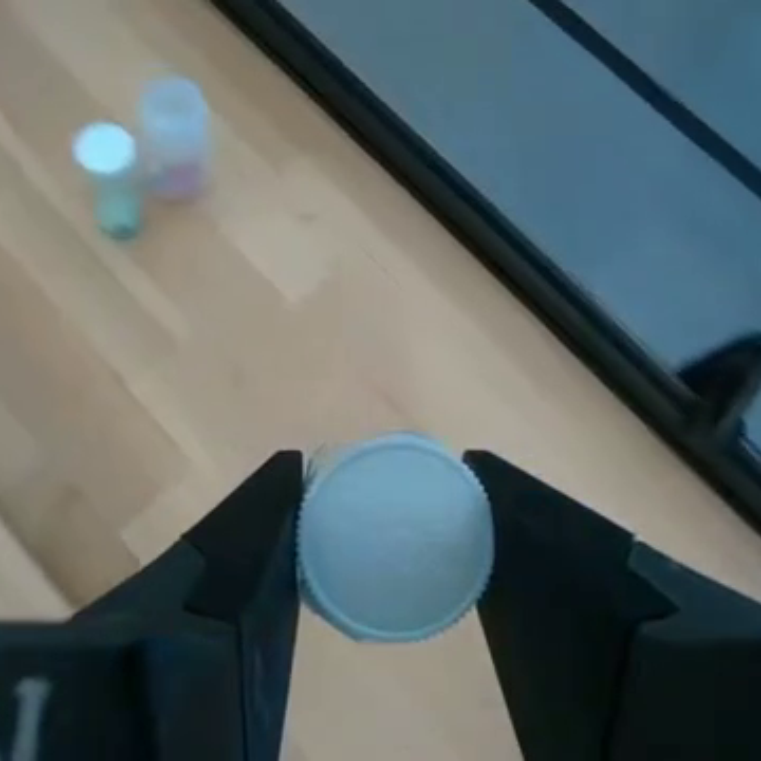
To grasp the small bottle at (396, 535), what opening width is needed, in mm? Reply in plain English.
The small bottle at (396, 535) measures 26 mm across.

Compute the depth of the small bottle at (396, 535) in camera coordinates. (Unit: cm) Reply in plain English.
Relative to the camera, the small bottle at (396, 535) sits at a depth of 8.4 cm.

